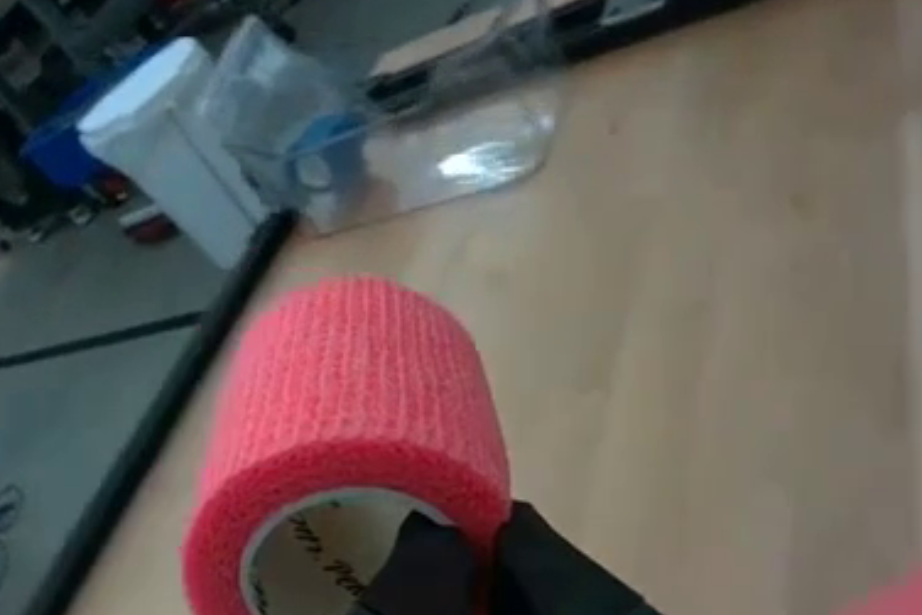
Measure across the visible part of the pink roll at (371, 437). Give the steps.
Physical size ≈ 4.8 cm
Opposite edges: (186, 539), (483, 377)
Apparent size = √((483 − 186)² + (539 − 377)²) = 338 px
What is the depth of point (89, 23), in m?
3.229
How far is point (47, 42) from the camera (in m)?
3.488
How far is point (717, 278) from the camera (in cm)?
41.1
